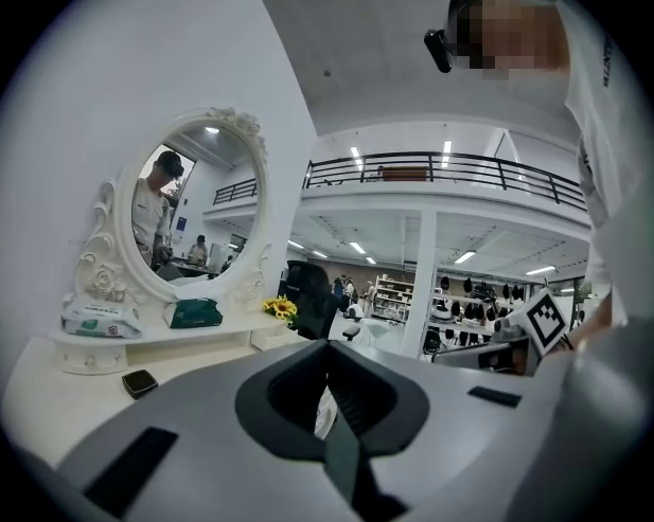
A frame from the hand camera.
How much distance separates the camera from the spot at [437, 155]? ~93.8in
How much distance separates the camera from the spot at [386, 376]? ~2.4in
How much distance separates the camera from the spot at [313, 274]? ~36.7in
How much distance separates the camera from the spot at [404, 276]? ~221.6in
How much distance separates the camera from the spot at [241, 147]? ~20.0in
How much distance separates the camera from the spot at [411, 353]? ~76.7in
